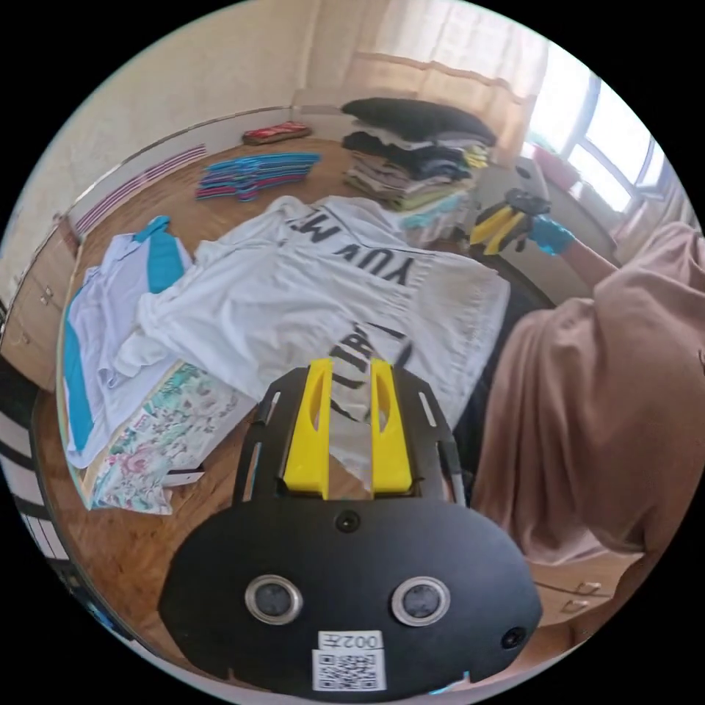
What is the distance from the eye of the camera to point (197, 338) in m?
0.266

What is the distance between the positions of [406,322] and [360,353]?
0.090 metres

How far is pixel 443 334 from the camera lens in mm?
256

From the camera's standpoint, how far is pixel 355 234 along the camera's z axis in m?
0.422

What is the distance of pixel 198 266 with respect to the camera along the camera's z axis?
1.125 feet

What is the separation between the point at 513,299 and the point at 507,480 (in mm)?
274

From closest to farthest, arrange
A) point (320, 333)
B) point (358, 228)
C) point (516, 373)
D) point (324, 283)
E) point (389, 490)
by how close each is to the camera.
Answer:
1. point (389, 490)
2. point (516, 373)
3. point (320, 333)
4. point (324, 283)
5. point (358, 228)

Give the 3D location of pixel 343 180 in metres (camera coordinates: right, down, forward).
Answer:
(-0.048, -0.688, 0.631)

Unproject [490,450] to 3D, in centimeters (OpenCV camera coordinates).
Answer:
(13.8, 9.4, 17.2)

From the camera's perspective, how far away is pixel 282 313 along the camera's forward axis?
31.2cm

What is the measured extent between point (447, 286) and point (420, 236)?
0.578m

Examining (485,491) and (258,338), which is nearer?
(485,491)

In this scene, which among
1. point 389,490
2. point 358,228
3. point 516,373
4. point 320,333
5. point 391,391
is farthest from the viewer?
point 358,228

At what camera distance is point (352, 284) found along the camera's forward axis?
340 mm

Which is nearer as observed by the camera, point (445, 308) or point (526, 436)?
point (526, 436)

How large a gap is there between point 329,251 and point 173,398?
0.404 metres

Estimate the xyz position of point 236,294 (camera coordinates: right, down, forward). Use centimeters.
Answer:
(-20.7, -10.9, 31.7)

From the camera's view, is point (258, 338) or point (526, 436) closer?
point (526, 436)

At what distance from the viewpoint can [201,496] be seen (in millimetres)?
555

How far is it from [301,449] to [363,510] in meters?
0.032

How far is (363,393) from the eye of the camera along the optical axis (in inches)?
8.63

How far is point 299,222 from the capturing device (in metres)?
0.423

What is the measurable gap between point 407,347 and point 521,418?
15.0 centimetres
